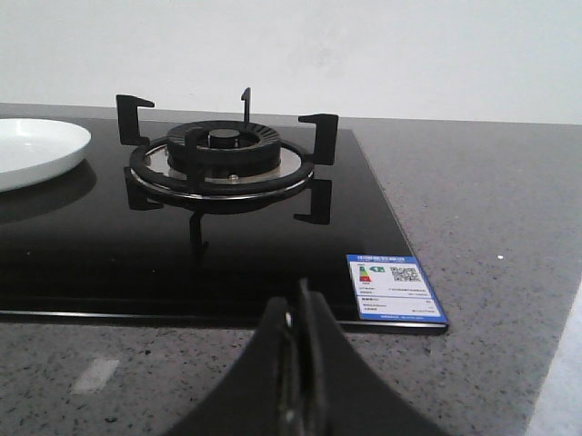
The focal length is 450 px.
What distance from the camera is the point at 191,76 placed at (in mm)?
682

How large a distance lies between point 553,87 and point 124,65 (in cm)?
66.2

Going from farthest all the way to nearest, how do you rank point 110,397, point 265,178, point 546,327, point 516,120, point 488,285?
1. point 516,120
2. point 265,178
3. point 488,285
4. point 546,327
5. point 110,397

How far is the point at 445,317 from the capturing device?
242mm

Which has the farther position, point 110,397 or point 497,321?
point 497,321

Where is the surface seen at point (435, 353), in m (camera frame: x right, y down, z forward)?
(0.074, 0.073, 0.226)

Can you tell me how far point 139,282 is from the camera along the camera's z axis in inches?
10.37

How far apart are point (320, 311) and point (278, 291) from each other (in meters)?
0.17

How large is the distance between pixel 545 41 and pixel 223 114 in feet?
1.63

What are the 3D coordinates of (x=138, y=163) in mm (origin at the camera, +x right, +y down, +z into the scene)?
(-137, -40, 412)

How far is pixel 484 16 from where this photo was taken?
66.0 centimetres

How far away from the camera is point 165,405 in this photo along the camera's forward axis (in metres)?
0.19

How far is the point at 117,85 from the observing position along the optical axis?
684mm

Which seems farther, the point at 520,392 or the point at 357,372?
the point at 520,392

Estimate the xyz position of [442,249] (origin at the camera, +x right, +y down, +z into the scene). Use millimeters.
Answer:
(112, 30, 326)

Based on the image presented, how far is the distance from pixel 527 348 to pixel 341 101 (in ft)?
1.75

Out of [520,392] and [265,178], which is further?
[265,178]

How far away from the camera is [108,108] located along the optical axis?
68.4 cm

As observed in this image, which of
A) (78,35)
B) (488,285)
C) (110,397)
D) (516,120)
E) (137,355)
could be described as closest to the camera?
(110,397)

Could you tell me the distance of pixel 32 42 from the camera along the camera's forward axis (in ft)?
2.14

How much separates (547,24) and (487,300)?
577mm

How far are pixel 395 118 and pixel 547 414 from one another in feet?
1.82

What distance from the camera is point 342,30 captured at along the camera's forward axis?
66.1cm
